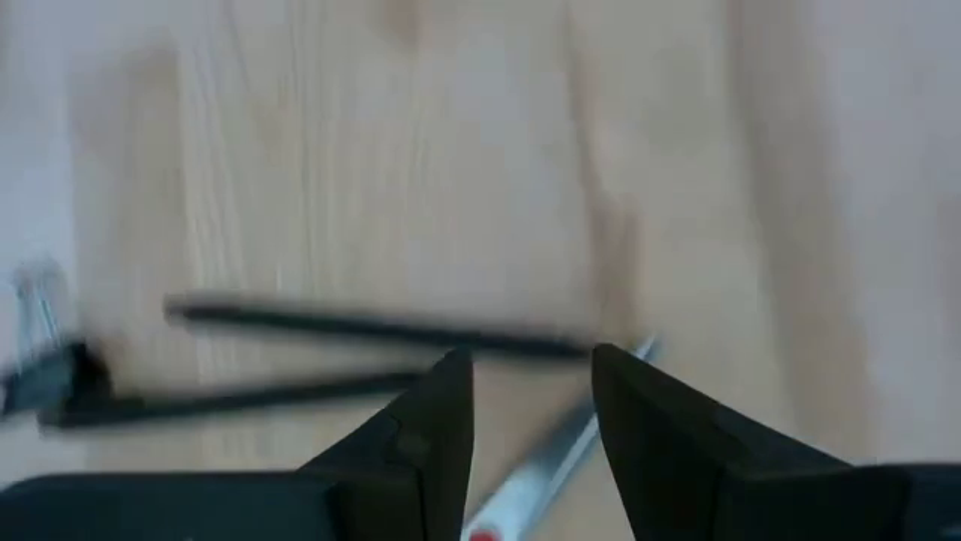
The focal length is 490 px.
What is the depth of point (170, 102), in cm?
17.5
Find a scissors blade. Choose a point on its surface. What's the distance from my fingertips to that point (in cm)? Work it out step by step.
Where the fingertips would meet: pixel (529, 360), depth ≈ 11.0 cm
Scissors blade: pixel (559, 448), depth ≈ 14.2 cm
Forward = object depth - fingertip depth = 14.2 - 11.0 = 3.2 cm
Right of the fingertips ≈ 1.2 cm
Down from the fingertips ≈ 3.2 cm
Distance = √(forward² + right² + down²) = √(3.2² + 1.2² + 3.2²) = 4.7 cm
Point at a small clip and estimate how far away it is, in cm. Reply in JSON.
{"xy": [36, 298], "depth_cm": 18.0}
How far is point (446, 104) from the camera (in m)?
0.158
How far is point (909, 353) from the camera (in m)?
0.130
